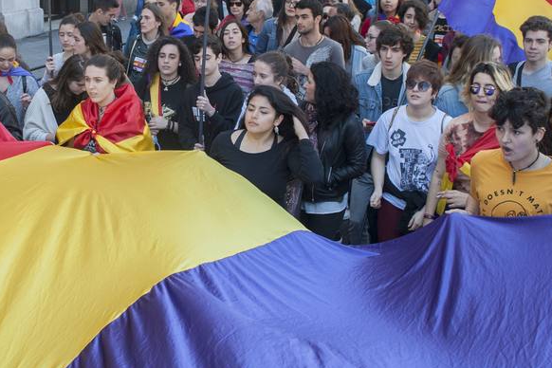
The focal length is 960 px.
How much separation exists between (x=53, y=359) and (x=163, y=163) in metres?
1.69

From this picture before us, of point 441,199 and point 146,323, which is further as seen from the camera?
point 441,199

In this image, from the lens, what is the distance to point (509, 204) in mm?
4398

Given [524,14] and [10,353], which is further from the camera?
[524,14]

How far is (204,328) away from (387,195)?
2.80 meters

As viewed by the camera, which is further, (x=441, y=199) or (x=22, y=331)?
(x=441, y=199)

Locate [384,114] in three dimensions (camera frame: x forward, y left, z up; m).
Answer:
(5.59, -0.61, 0.40)

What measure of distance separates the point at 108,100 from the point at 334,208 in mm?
1493

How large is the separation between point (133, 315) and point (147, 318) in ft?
0.17

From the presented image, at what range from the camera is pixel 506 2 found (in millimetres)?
6541

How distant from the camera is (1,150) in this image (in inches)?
182

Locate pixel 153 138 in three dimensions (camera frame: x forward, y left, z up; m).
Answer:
(5.95, 0.76, 0.28)

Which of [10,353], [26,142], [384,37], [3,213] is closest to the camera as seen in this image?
[10,353]

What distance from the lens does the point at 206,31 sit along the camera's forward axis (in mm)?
5458

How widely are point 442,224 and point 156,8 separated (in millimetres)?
4044

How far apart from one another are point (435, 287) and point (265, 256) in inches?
25.8

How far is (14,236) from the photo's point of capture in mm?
3392

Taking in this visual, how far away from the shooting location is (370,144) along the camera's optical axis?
5592 mm

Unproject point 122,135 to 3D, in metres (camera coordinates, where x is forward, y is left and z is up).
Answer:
(5.68, 0.91, 0.29)

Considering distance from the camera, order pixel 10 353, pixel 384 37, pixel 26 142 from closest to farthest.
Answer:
pixel 10 353, pixel 26 142, pixel 384 37

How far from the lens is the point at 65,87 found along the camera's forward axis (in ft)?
19.7

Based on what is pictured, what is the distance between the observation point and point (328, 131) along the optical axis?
5.46 metres

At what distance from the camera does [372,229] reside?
5952 mm
